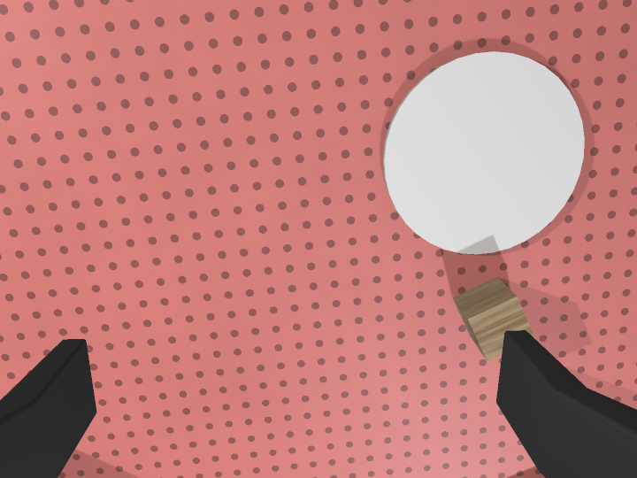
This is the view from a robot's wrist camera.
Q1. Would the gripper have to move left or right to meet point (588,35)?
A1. Right.

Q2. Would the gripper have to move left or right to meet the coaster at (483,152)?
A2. Right.

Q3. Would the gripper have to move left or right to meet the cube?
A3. Right.

